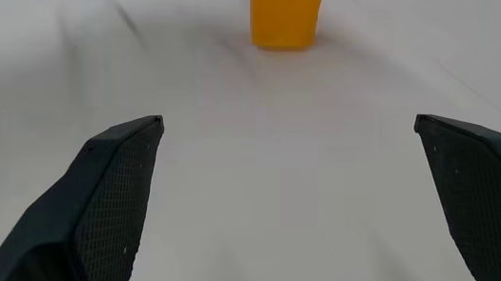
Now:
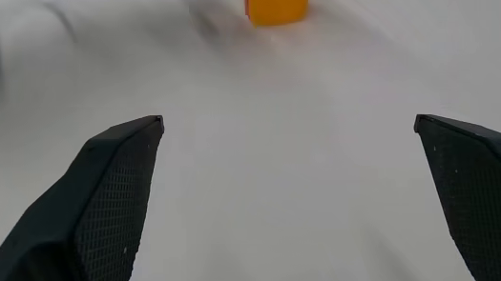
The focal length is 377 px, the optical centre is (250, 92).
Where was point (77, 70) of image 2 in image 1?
[100, 65]
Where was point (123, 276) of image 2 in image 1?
on the gripper
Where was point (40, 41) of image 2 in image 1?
[66, 41]
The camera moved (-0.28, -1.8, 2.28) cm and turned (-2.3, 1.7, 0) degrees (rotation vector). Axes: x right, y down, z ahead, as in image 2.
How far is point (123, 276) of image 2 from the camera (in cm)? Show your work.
Same point in image 1: it moves with the camera, so can't triangulate
Estimated depth: about 7.4 cm
